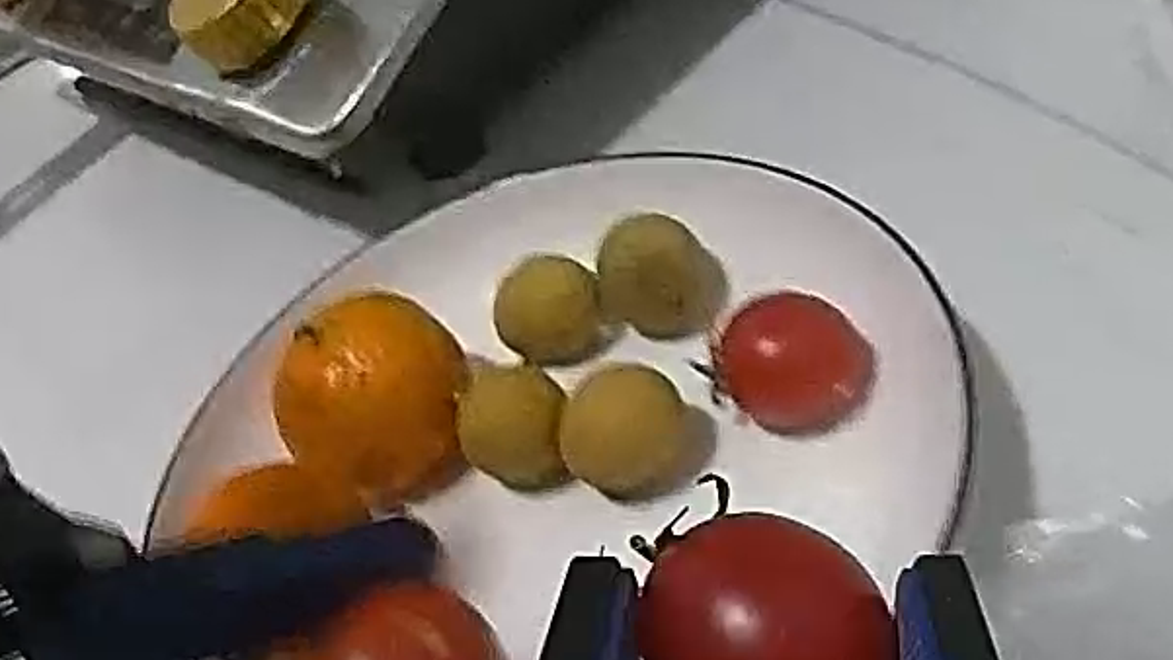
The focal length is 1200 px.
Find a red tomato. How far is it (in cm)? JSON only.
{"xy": [795, 366], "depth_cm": 23.5}
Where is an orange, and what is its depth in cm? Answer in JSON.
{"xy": [362, 393], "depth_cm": 23.8}
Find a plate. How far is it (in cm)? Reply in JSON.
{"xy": [881, 481], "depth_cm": 22.2}
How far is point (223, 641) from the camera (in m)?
0.148
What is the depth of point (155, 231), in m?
0.384
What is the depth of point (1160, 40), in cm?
32.7
